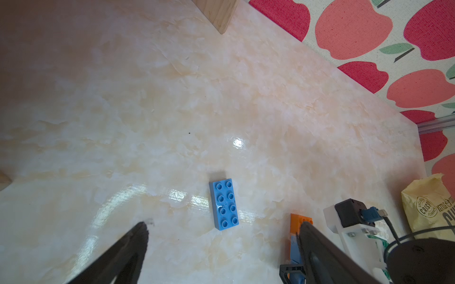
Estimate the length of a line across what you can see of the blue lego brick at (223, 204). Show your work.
True span ≈ 3.5 cm
Endpoints: (212, 206), (235, 202)
Span in pixels = √((235 - 212)² + (206 - 202)²) = 23 px
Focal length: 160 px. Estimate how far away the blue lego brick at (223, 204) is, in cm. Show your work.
Depth = focal length · true span / span in pixels = 160 · 3.5 / 23 = 24.3 cm
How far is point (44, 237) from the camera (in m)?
0.17
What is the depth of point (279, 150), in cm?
32.1
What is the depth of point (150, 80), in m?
0.26
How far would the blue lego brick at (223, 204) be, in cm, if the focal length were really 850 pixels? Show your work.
Depth = focal length · true span / span in pixels = 850 · 3.5 / 23 = 129.3 cm
